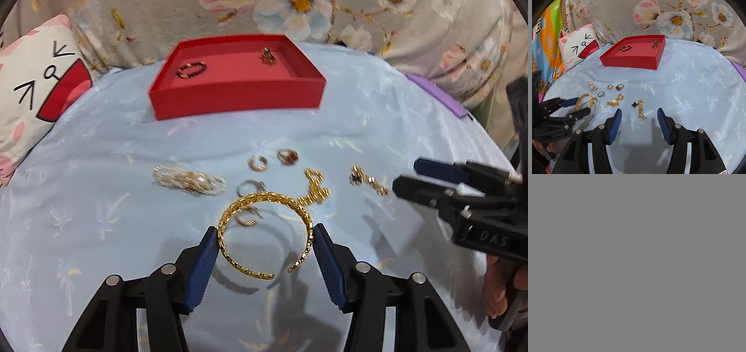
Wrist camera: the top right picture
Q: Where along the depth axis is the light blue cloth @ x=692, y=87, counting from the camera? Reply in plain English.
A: The camera is separated from the light blue cloth @ x=692, y=87 by 0.185 metres.
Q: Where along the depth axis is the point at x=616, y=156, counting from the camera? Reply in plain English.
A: The camera is separated from the point at x=616, y=156 by 0.104 metres.
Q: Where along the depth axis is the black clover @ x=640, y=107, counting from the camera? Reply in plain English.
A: The camera is separated from the black clover @ x=640, y=107 by 0.171 metres.
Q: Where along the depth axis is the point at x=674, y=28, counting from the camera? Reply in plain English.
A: The camera is separated from the point at x=674, y=28 by 0.360 metres.
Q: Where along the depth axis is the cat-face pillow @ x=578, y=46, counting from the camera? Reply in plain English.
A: The camera is separated from the cat-face pillow @ x=578, y=46 by 0.426 metres.
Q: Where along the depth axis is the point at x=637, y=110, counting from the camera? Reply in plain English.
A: The camera is separated from the point at x=637, y=110 by 0.167 metres.
